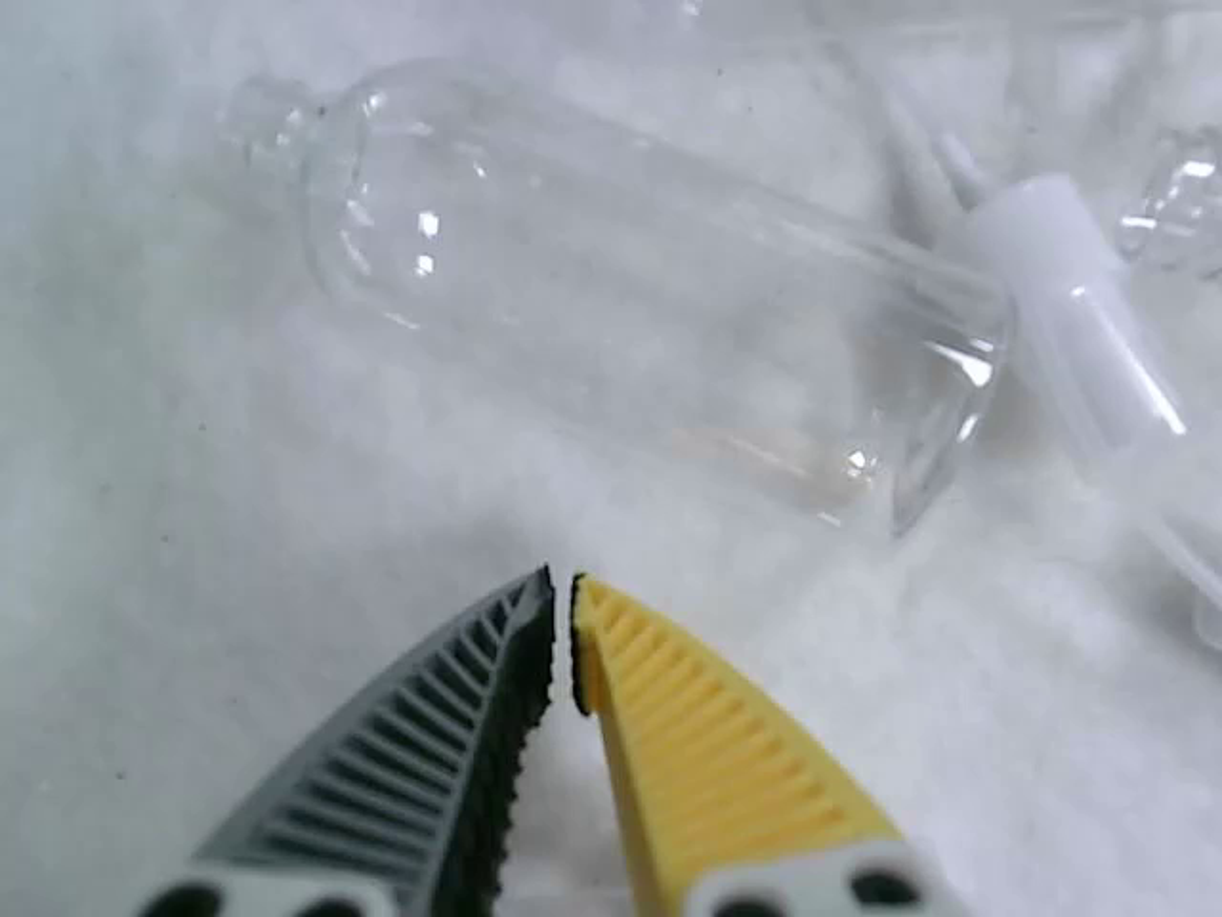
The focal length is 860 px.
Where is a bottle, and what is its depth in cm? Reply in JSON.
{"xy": [718, 325], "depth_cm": 14.6}
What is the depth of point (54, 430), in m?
0.151
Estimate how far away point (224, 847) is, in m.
0.080
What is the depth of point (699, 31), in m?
0.154
